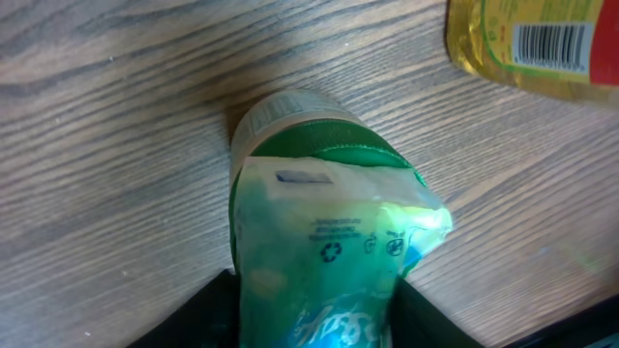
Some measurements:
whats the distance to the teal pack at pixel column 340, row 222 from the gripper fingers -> The gap is 3.3 cm.
